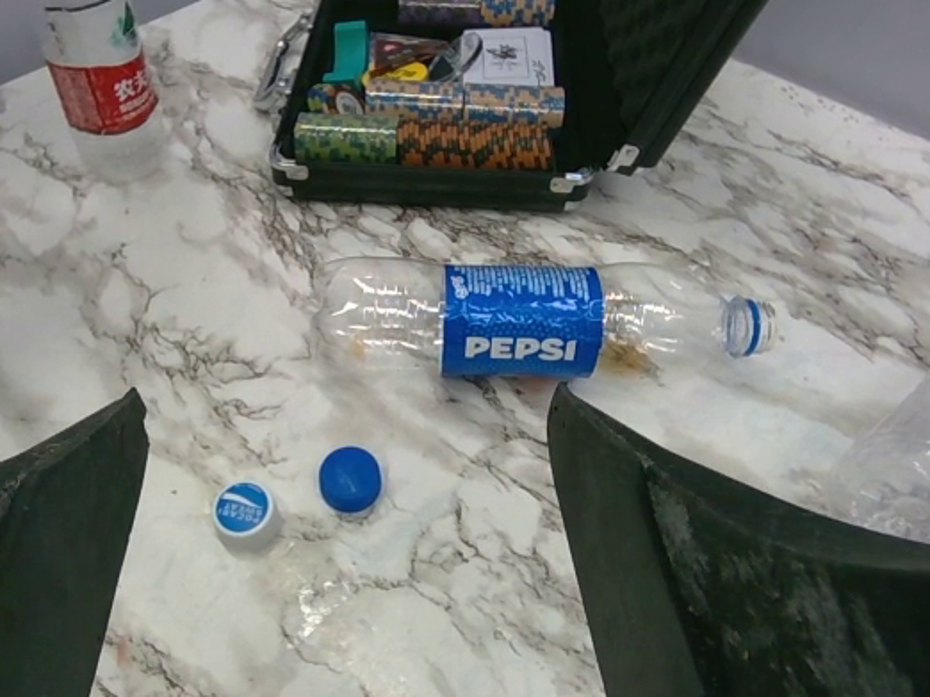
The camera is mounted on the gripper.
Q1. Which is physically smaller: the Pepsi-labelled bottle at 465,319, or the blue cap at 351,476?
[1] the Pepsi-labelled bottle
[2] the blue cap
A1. 2

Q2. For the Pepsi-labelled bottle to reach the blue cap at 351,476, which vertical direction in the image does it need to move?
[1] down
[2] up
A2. 1

